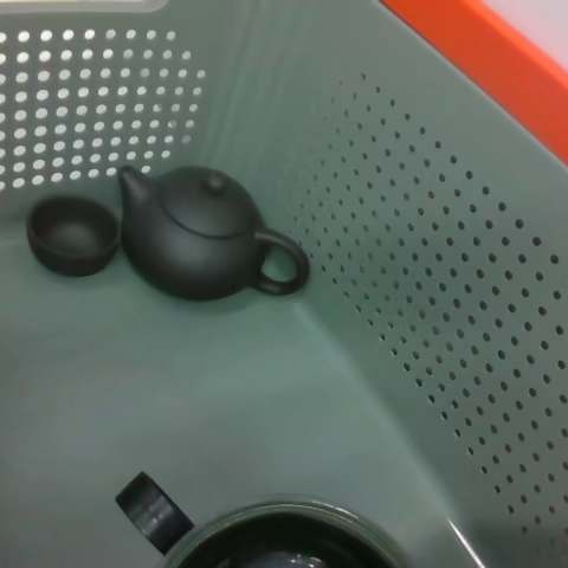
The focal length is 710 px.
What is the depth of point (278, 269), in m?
0.41
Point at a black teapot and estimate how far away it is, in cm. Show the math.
Location: (197, 237)
Opposite edges: (122, 233), (276, 233)
Apparent size = 276 - 122 = 154 px
Physical size ≈ 8.3 cm
Distance from the camera = focal length · physical size / apparent size = 710 · 8.3 / 154 = 38.3 cm
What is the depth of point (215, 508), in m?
0.32
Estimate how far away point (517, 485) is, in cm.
32.1
